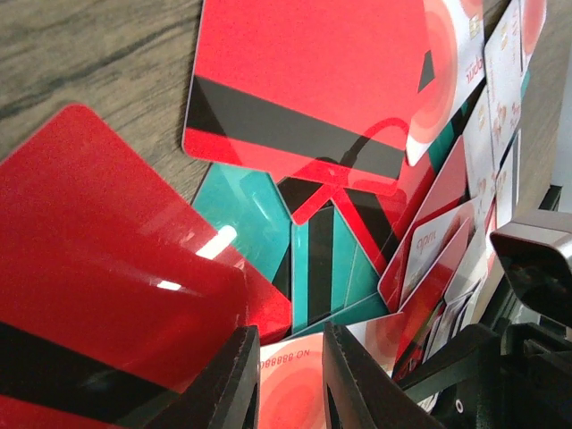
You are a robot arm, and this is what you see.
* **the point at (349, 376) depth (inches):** 2.5
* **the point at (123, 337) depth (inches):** 2.9
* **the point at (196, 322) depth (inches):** 3.4
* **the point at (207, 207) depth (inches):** 3.2
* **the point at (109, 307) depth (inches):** 2.8
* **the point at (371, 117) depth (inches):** 4.6
